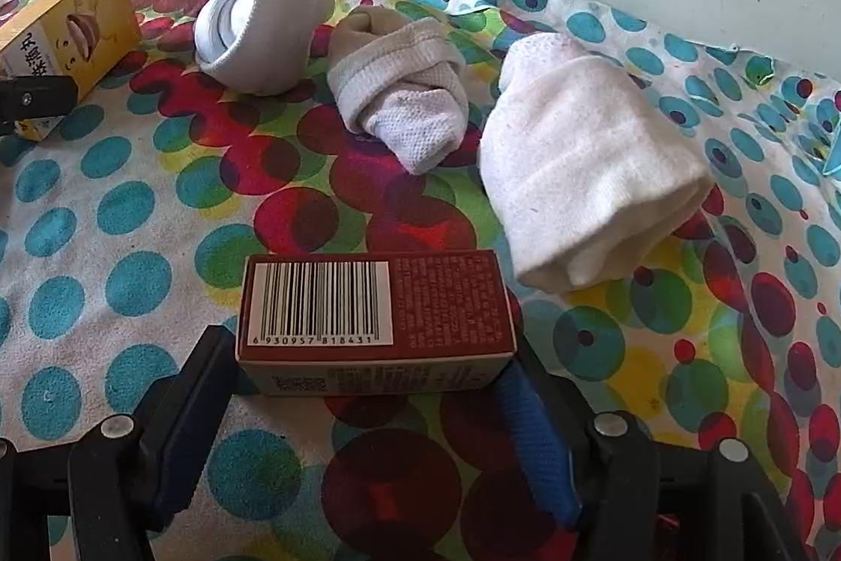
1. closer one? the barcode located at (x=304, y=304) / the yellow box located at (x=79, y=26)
The barcode, it seems.
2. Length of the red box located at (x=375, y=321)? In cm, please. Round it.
6 centimeters.
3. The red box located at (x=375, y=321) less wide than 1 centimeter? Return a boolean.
false
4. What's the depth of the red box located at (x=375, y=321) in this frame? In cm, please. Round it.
I'd estimate 10 centimeters.
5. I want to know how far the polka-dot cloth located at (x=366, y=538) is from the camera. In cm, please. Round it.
Roughly 9 centimeters.
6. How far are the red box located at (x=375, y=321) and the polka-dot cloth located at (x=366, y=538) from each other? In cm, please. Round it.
I get 6 centimeters.
